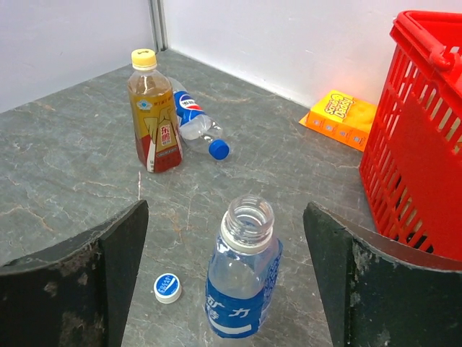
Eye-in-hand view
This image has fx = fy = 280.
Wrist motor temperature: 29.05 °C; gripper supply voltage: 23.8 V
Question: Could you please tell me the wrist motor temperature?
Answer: The wrist motor temperature is 29.05 °C.

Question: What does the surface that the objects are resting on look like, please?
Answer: A grey, stone-like surface

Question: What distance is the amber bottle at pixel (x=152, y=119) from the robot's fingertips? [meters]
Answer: 0.280 metres

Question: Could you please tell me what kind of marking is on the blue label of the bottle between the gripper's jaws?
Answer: White characters

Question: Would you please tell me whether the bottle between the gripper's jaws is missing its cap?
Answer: Yes, it is uncapped.

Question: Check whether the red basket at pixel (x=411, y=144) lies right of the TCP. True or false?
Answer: true

